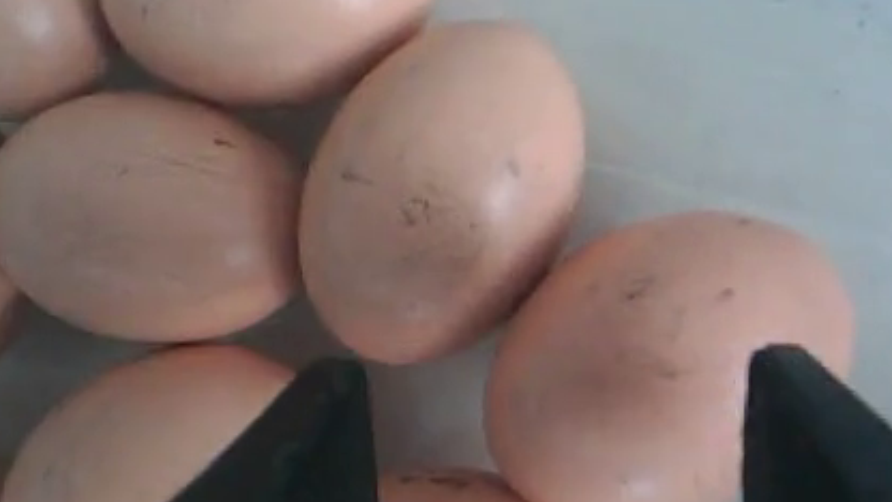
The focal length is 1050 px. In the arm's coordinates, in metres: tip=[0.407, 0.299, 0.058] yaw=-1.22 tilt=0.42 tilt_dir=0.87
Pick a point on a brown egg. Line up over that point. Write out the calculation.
Brown egg: pixel (449, 166)
Spot straight below the gripper: (592, 381)
Offset right in the picture ≈ -0.022 m
Offset up in the picture ≈ 0.029 m
Picture right, in the arm's axes = (cos(yaw), sin(yaw)) = (cos(-1.22), sin(-1.22)) = (0.344, -0.939)
Picture up, in the arm's axes = (-sin(yaw), cos(yaw)) = (0.939, 0.344)
Move = offset right × picture right + offset up × picture up = -0.022 × (0.344, -0.939) + 0.029 × (0.939, 0.344) = (0.020, 0.031) m
Target = tip + move = (0.407, 0.299) + (0.020, 0.031) = (0.427, 0.330) m
Distance to move = √(0.020² + 0.031²) = 0.037 m
Already lined up (within 0.02 m)? 0.037 ≥ 0.02, so no
